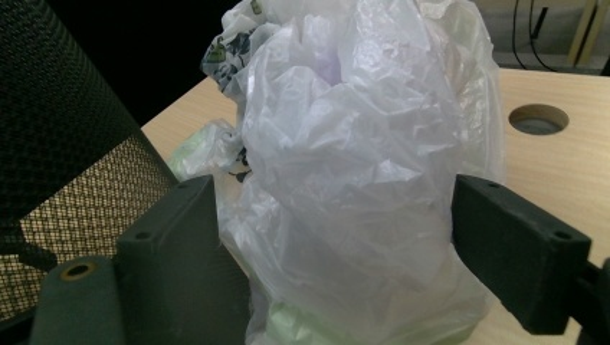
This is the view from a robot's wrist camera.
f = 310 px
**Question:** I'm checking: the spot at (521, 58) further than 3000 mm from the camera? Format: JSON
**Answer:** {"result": false}

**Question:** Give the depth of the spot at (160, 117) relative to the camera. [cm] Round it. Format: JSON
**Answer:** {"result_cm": 56}

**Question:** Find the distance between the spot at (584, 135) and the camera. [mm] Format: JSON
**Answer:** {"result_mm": 286}

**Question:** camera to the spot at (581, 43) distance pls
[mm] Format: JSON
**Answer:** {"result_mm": 1213}

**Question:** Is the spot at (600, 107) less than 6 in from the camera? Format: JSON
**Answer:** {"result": false}

